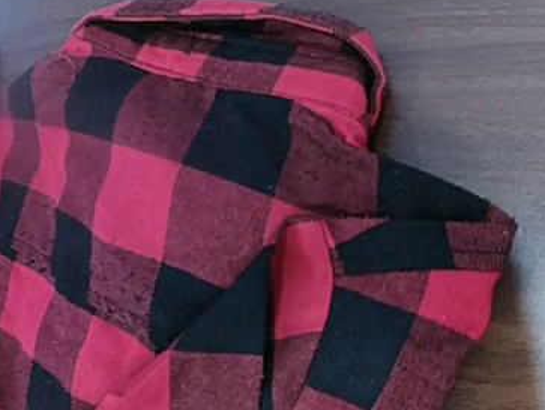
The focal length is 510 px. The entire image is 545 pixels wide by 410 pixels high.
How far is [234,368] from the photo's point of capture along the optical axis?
0.174 m

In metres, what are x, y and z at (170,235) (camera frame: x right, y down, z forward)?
(-0.040, 0.012, 0.196)

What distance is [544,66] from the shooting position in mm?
168

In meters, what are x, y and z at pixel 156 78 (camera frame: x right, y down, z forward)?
(-0.051, -0.054, 0.212)

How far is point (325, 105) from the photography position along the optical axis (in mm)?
177

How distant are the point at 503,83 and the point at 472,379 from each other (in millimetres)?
109

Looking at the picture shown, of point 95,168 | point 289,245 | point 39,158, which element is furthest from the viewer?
point 39,158

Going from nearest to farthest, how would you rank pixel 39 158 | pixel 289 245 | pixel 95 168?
pixel 289 245 < pixel 95 168 < pixel 39 158

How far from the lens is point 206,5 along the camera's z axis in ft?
0.670

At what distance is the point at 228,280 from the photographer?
0.188 meters

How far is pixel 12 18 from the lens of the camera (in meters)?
0.333

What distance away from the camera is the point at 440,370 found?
150 mm

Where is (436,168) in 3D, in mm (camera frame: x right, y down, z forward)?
(59, -13, 178)

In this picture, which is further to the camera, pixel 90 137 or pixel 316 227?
pixel 90 137

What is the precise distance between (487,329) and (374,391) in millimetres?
43

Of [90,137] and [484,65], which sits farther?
[90,137]

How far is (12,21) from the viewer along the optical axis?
331 mm

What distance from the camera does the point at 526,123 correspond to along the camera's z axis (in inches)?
6.57

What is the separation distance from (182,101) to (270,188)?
0.181ft

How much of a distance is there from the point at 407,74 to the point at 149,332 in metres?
0.147

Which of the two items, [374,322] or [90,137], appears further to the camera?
[90,137]
